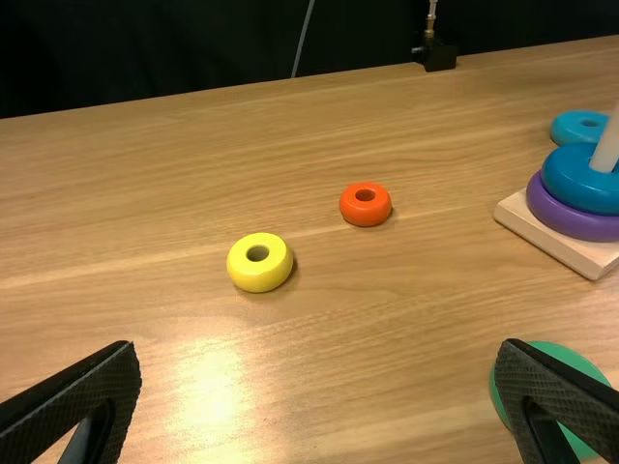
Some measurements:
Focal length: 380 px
The camera is separated from the spot at pixel (x=234, y=321) by 257 millimeters.
The range from the camera to the spot at pixel (x=437, y=215) is 322 millimeters.
The range from the camera to the spot at pixel (x=276, y=159) is 408 millimeters.
The spot at pixel (x=241, y=245) lies at roughly 284 millimeters from the camera.
Comparing how far the spot at pixel (x=173, y=380) and the spot at pixel (x=32, y=222) are from the camera, the nearer is the spot at pixel (x=173, y=380).
